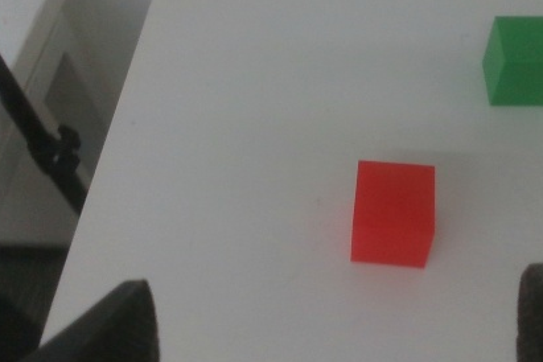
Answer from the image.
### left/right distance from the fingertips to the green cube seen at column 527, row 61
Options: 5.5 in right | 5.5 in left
5.5 in right

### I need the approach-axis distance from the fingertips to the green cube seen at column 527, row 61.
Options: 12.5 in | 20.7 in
12.5 in

